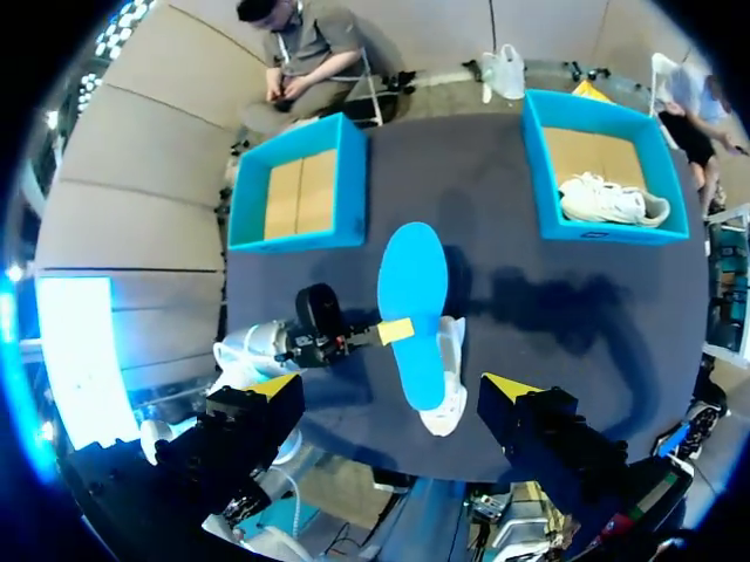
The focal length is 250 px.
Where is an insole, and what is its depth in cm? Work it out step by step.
Location: (413, 280)
Edge pixels: (381, 316), (440, 316)
Size in pixels = 440 − 381 = 59 px
Real size ≈ 7.4 cm
Distance = focal length × real size ÷ size in pixels = 250 × 7.4 ÷ 59 = 31.4 cm
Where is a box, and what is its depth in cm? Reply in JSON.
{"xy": [298, 199], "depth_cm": 65.5}
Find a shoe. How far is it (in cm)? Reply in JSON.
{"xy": [592, 199], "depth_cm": 34.9}
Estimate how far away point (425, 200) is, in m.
0.539
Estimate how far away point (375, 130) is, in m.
0.579
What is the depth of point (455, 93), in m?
1.247
